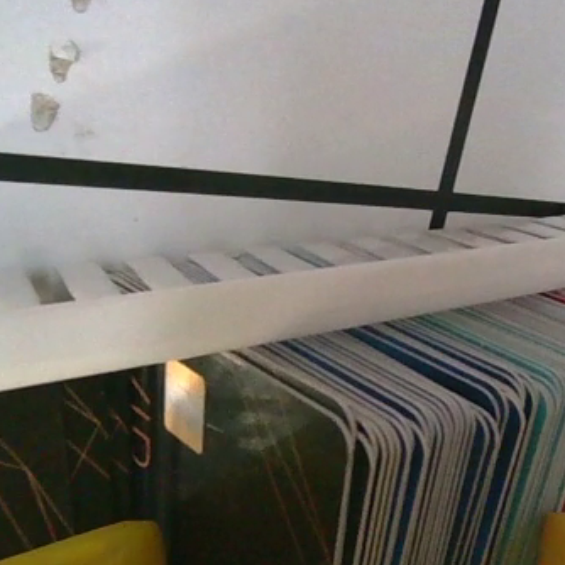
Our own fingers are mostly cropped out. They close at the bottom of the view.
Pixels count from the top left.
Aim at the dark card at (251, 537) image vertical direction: up
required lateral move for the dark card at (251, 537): left
